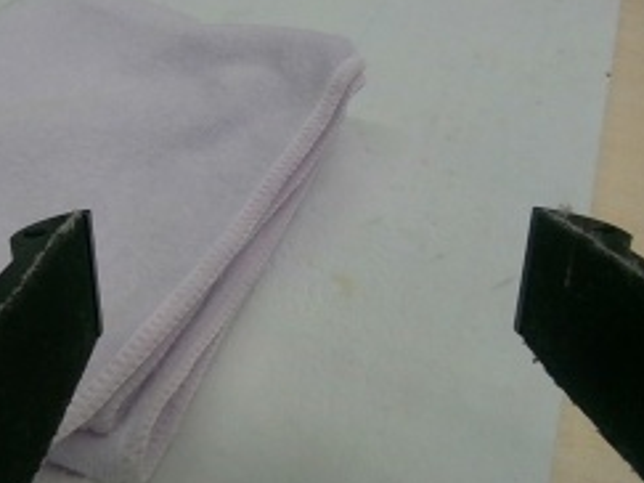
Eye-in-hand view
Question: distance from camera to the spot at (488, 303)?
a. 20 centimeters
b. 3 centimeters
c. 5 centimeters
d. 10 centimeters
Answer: a.

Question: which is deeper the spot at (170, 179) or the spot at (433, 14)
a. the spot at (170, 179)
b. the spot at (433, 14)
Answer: b.

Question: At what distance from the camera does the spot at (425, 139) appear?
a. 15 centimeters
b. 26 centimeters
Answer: b.

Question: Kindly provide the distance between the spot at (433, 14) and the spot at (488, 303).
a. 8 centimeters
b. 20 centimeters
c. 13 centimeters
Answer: b.

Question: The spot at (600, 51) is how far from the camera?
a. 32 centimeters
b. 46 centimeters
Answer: a.

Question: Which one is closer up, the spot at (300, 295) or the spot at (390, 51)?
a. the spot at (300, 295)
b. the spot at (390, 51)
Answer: a.

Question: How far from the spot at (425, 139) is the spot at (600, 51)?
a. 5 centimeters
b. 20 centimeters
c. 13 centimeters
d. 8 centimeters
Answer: c.

